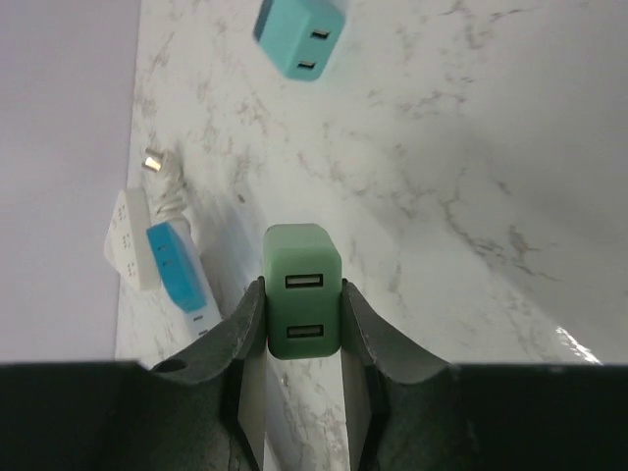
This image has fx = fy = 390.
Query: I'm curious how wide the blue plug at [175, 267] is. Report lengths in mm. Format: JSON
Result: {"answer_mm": 25}
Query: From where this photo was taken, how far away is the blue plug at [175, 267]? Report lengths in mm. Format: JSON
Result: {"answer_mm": 272}
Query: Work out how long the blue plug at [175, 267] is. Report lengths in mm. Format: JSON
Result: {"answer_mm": 70}
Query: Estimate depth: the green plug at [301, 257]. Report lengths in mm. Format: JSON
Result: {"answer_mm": 128}
